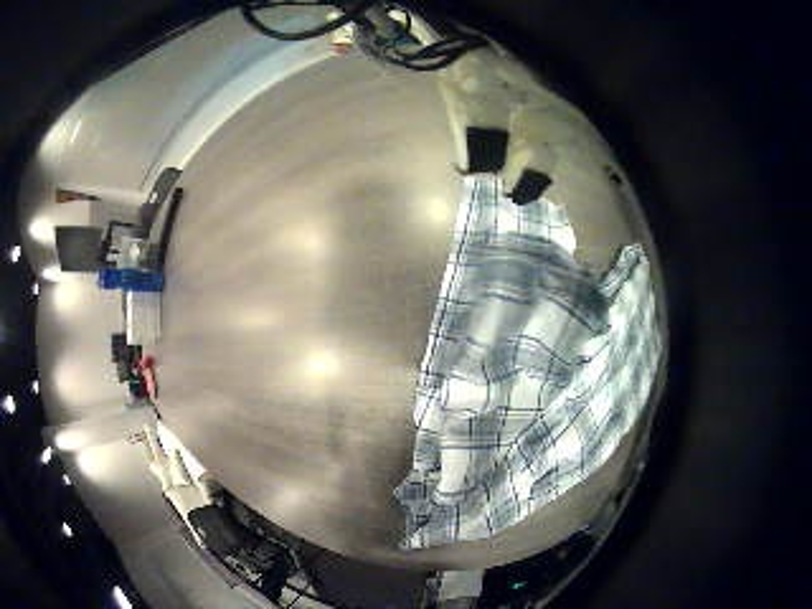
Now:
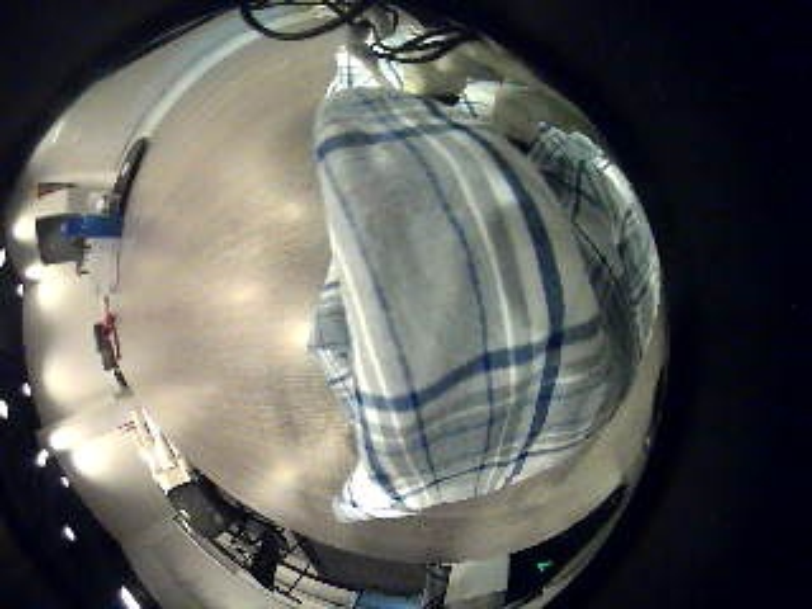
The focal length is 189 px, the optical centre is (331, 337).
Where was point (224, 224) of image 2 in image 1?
[339, 411]
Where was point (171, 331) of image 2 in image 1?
[271, 441]
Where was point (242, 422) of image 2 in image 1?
[336, 503]
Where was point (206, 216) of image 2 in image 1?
[319, 393]
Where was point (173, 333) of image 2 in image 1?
[274, 444]
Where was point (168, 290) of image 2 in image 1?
[269, 415]
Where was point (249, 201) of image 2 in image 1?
[362, 409]
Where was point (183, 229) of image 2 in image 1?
[289, 384]
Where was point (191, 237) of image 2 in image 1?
[301, 397]
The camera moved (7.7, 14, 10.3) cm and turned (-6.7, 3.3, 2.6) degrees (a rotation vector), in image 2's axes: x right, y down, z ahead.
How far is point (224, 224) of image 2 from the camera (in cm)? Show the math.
Match in image 1: (339, 411)
Lens distortion: too large to triangulate
Depth ≈ 11.2 cm
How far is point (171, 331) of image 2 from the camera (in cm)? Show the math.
Match in image 1: (271, 441)
Lens distortion: too large to triangulate
Depth ≈ 17.3 cm
